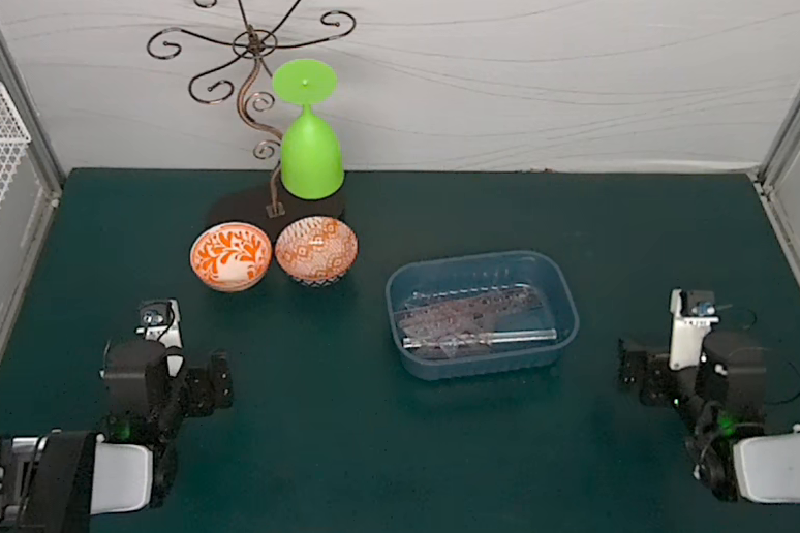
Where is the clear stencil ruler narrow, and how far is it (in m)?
(426, 312), 1.050 m
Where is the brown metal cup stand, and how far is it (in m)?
(211, 90), 0.873 m
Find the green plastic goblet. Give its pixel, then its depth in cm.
(311, 168), 95.5 cm
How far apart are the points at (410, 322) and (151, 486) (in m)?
0.43
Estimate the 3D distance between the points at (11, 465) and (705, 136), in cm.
108.9
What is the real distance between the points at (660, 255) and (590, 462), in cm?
36.8
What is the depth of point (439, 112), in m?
1.19
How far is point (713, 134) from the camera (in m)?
1.21
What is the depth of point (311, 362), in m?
1.05
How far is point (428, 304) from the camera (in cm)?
106.0
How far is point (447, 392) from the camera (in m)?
1.00
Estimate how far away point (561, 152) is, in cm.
124.1
